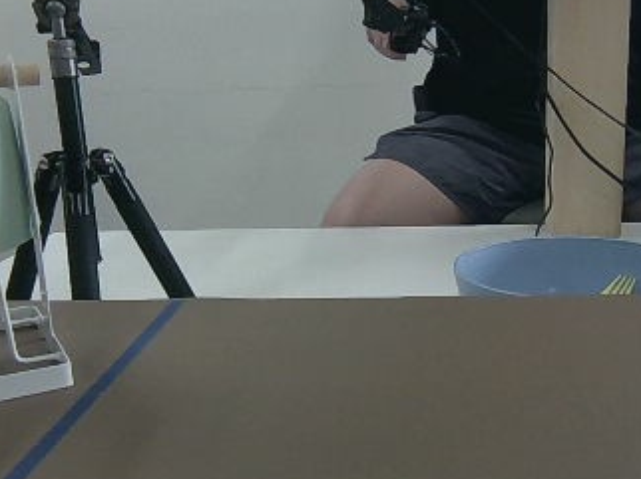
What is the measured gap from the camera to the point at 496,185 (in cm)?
147.6

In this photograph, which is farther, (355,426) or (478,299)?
(478,299)

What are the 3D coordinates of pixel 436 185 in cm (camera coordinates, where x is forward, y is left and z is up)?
(142.9, -18.0, 8.3)

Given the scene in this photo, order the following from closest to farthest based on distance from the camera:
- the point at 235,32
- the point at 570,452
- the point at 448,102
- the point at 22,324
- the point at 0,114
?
the point at 570,452 < the point at 0,114 < the point at 22,324 < the point at 448,102 < the point at 235,32

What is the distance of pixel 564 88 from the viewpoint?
1193mm

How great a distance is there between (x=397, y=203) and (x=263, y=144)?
48.35 inches

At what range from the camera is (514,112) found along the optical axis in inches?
59.29

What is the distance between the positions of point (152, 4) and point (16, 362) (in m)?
2.09

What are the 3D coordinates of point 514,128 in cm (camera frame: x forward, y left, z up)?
(150.8, -31.8, 18.3)

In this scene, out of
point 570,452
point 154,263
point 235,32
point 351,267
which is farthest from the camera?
point 235,32

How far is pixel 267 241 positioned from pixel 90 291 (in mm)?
486

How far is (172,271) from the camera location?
914 mm

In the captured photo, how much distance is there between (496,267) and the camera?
0.79 m

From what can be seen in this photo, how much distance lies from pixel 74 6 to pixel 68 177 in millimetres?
146

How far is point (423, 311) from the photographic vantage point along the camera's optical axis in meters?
0.63

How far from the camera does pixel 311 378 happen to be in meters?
0.52

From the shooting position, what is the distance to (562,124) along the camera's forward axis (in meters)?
1.20

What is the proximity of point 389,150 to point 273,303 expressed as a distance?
86.1 cm

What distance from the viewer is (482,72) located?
1519mm

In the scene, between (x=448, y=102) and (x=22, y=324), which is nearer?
(x=22, y=324)

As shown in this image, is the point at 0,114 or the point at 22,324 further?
the point at 22,324

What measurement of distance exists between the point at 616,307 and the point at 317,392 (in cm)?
23.8

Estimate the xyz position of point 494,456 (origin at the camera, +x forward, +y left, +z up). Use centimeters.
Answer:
(41.6, -8.0, -10.0)
